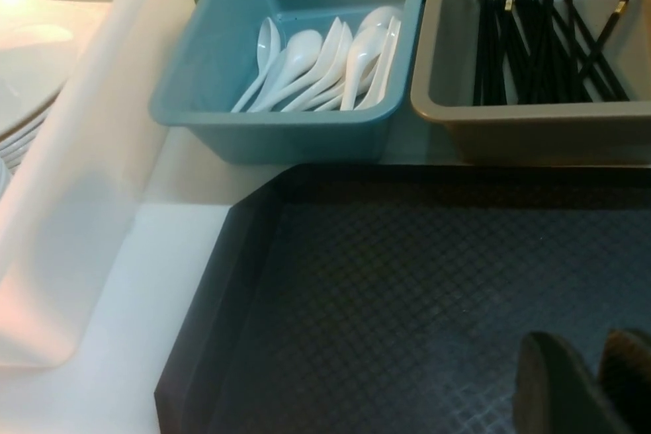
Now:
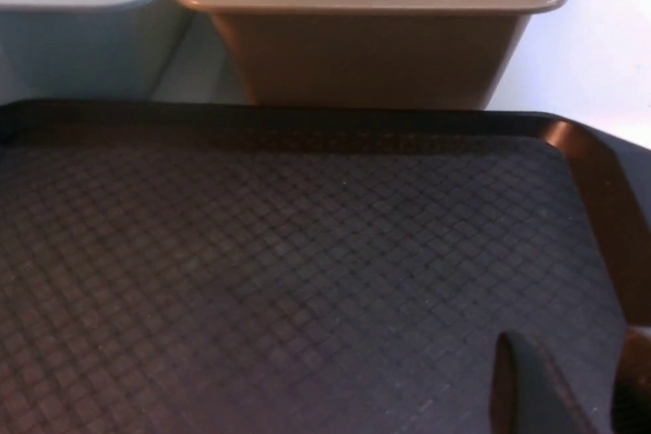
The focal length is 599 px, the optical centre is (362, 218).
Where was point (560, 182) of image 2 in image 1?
out of view
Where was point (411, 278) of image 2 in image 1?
[595, 329]
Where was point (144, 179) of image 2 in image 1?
[392, 233]
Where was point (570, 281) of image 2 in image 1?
out of view
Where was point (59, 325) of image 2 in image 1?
[360, 352]
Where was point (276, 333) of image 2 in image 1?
[499, 368]
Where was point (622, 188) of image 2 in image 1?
out of view
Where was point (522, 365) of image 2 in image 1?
on the gripper
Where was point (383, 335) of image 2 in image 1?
hidden
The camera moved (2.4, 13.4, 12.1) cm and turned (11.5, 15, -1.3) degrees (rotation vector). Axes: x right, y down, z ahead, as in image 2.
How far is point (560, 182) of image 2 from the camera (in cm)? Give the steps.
Match in image 1: out of view, so can't triangulate
Estimated depth ≈ 35.3 cm
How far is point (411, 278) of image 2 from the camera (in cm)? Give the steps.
Match in image 1: (595, 329)
Lens distortion: small
Without the rotation = (595, 329) rotated by (-11.5, -15, 1.3) degrees = (432, 452)
Shift in y = 452 − 278 = 174 px
Pixels from centre = 452 − 218 = 234 px
Depth = (focal length × move down − pixels from centre × move ahead) / shift = (599 × 13.4 − 234 × 12.1) / 174 = (8026.6 − 2831.4) / 174 = 5195.2 / 174 = 29.9 cm
